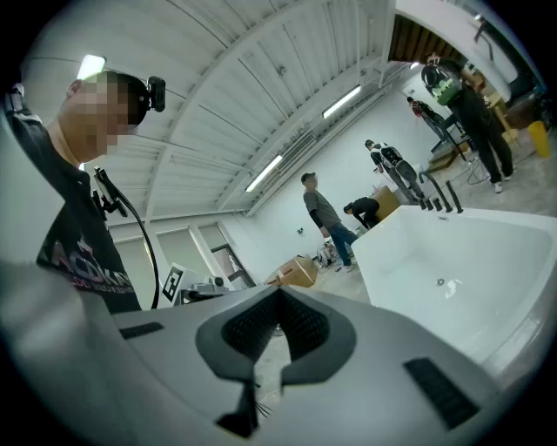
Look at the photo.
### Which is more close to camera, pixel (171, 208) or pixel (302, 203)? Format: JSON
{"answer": "pixel (171, 208)"}

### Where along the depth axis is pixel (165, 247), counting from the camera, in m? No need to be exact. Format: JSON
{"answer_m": 1.9}

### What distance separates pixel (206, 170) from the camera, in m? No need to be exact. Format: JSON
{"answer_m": 2.1}

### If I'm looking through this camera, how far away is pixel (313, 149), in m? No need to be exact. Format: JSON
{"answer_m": 3.1}

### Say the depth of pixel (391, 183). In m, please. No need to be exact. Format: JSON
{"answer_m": 2.7}

